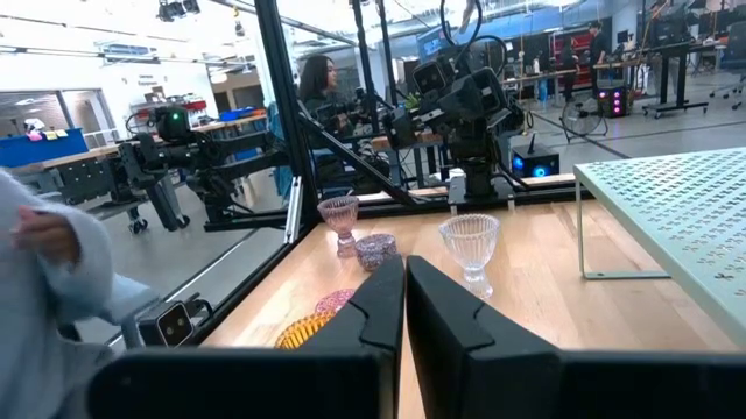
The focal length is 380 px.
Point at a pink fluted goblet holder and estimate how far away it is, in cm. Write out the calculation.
Pixel: (338, 208)
Endpoints: (338, 197), (338, 256)
Size in the image = 256 - 197 = 59 px
Real size ≈ 10.2 cm
Distance = focal length × real size / size in the image = 380 × 10.2 / 59 = 65.7 cm
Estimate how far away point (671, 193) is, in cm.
30.3
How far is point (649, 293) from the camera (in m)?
0.400
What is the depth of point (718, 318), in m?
0.174
